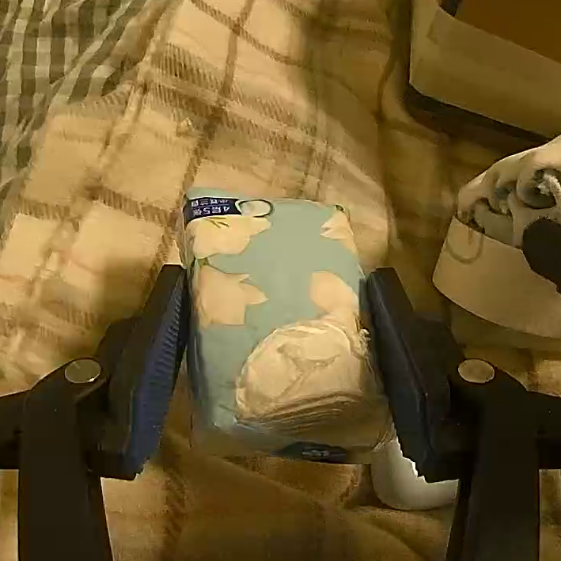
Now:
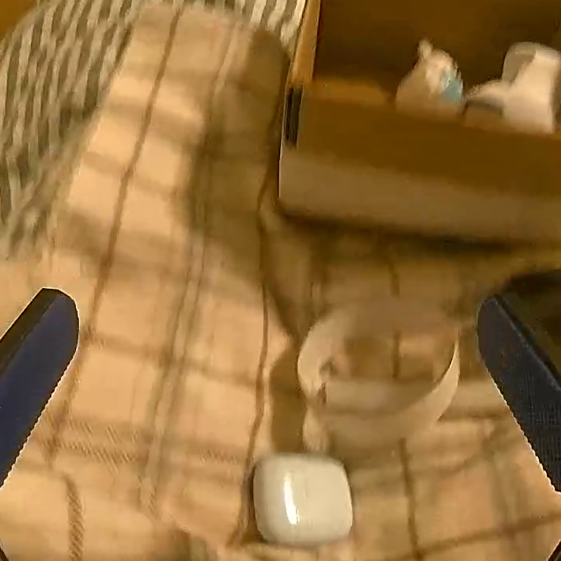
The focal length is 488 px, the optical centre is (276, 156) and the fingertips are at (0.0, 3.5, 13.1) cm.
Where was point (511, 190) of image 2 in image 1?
out of view
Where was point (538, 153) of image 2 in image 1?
out of view
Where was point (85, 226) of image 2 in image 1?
[188, 73]
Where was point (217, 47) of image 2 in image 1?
out of view
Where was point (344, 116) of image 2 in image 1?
out of view
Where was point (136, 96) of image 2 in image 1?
out of view
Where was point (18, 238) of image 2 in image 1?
[79, 96]
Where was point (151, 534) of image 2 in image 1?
[274, 514]
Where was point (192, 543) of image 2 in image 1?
[327, 521]
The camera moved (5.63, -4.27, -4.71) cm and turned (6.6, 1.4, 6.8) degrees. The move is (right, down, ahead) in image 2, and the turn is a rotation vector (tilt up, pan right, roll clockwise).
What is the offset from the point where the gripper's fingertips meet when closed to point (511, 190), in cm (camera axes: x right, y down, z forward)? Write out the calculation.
In image 1: out of view, so can't triangulate
Estimated depth ~ 24.1 cm
Right of the camera ~ 12.7 cm
Down from the camera ~ 1.8 cm
Offset = (right, down, depth) - fingertips = (12.7, 1.8, 24.1) - (0.0, 3.5, 13.1) = (12.7, -1.7, 11.0) cm
Would the fingertips close on that exact spot? no
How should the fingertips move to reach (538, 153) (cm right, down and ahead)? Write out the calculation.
In image 1: out of view, so can't triangulate
Estimated depth ~ 22.2 cm
Right of the camera ~ 13.3 cm
Down from the camera ~ -0.1 cm
Offset = (right, down, depth) - fingertips = (13.3, -0.1, 22.2) - (0.0, 3.5, 13.1) = (13.3, -3.6, 9.1) cm
Would the fingertips close on that exact spot? no
